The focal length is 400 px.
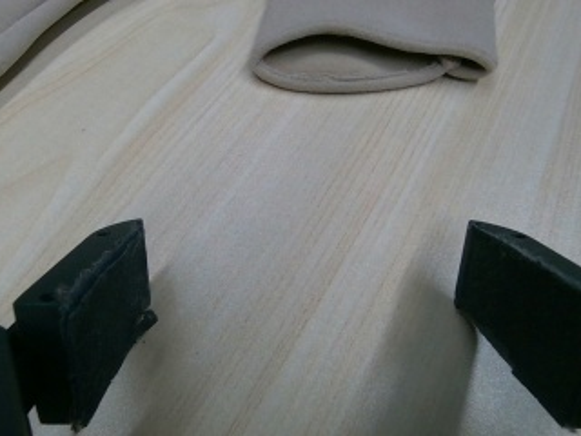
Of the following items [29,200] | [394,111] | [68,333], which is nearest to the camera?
[68,333]

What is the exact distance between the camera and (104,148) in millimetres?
124

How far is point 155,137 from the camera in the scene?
0.127 metres

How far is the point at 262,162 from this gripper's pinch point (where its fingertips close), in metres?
0.030

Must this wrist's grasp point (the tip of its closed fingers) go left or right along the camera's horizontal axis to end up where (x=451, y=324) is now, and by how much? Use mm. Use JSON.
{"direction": "right", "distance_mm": 38}

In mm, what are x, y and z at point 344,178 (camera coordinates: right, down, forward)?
(16, -12, 123)

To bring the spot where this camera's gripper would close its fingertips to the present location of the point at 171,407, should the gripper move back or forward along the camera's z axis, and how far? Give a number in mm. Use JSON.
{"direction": "back", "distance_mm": 23}

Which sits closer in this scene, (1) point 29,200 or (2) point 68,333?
(2) point 68,333

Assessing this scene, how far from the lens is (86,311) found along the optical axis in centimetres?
6.3

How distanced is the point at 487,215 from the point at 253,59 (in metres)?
0.094

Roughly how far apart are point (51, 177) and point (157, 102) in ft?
0.138

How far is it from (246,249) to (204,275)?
0.013m

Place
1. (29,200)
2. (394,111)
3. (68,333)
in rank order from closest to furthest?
1. (68,333)
2. (29,200)
3. (394,111)

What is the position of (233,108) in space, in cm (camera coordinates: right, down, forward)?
(-2.0, -3.8, 13.5)

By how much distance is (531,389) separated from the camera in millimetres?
74

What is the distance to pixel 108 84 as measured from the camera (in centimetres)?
13.7

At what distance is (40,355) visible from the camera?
59mm

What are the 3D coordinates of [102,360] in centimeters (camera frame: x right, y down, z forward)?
(-3.4, 2.6, 6.8)

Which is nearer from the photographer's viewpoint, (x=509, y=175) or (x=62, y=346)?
(x=62, y=346)

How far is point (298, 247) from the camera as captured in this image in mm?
112

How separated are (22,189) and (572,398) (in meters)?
0.141

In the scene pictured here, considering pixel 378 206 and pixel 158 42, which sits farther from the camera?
pixel 158 42

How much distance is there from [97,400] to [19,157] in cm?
9.1

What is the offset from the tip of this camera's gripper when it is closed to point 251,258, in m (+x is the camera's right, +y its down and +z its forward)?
(-0.014, 0.004, -0.005)

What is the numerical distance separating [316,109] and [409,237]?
5.4 cm

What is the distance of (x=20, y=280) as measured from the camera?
102 millimetres

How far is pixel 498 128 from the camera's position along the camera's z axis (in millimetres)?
136
